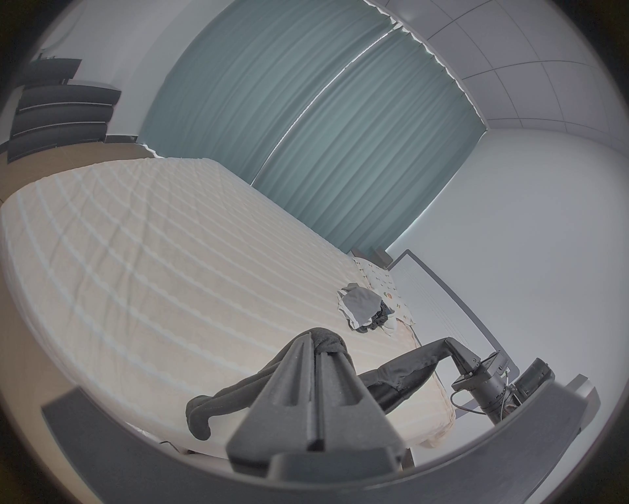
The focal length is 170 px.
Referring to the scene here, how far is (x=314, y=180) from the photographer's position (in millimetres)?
1641

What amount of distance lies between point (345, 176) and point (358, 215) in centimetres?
45.6

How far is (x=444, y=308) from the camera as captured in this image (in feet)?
3.38

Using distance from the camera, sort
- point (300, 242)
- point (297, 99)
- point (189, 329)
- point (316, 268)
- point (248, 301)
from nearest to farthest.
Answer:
point (189, 329) → point (248, 301) → point (316, 268) → point (300, 242) → point (297, 99)

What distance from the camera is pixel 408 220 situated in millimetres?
1880

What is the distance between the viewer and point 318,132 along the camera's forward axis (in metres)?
1.43

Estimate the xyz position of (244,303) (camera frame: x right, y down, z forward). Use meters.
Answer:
(-0.191, 0.142, 0.437)

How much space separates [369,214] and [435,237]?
29.42 inches

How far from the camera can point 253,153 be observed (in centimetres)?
148.1

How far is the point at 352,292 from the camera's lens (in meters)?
0.80

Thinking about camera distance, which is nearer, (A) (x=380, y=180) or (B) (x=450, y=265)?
(B) (x=450, y=265)

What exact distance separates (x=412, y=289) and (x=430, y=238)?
0.58m

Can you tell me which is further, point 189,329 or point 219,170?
point 219,170

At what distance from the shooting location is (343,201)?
1.76 meters

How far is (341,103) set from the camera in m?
1.29

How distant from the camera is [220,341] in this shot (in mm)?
312

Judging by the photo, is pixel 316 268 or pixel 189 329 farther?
pixel 316 268

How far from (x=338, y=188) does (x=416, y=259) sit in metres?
1.06

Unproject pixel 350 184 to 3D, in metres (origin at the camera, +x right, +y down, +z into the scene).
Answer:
(0.381, -0.694, 1.675)

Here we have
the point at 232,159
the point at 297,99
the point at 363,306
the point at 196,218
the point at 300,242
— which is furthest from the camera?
the point at 232,159

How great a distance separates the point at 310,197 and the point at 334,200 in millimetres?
261

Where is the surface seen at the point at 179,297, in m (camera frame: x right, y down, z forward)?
(-0.301, 0.103, 0.313)

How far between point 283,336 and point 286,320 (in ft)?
0.20
